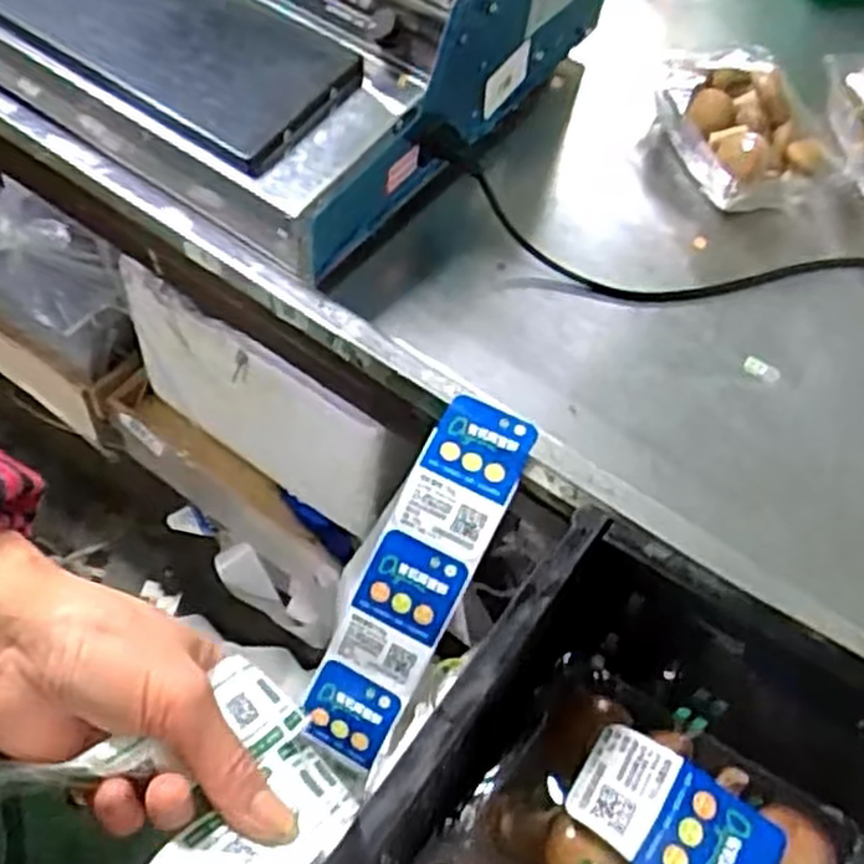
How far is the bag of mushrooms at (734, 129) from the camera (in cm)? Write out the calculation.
Opposite edges: (680, 52), (778, 207)
True span ≈ 15.5 cm
Span in the image = √((778 − 680)² + (207 − 52)²) = 183 px
Focal length ≈ 910 px
Distance = focal length × true span / span in the image = 910 × 15.5 / 183 = 77.1 cm
